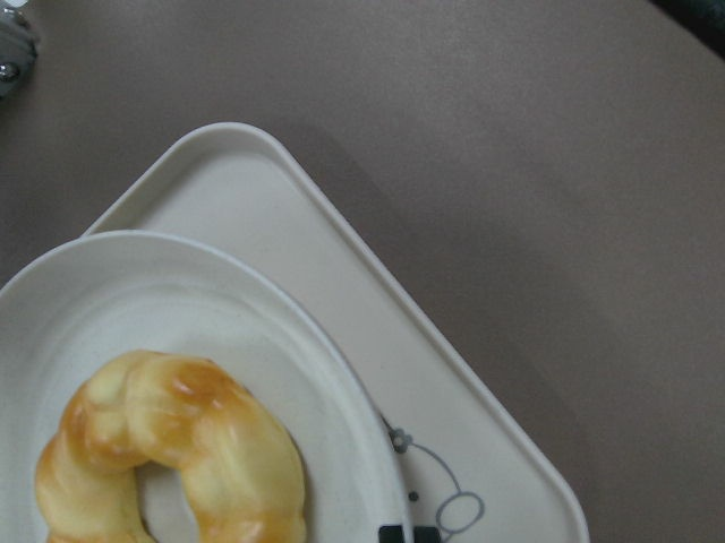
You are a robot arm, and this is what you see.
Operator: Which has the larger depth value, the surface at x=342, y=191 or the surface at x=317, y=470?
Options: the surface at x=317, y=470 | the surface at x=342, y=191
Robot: the surface at x=342, y=191
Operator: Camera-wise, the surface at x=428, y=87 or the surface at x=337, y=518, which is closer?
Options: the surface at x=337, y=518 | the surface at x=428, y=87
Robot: the surface at x=337, y=518
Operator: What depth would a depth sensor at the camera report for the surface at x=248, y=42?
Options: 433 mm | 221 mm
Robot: 221 mm
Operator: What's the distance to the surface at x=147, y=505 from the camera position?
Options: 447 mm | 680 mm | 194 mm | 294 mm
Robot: 194 mm
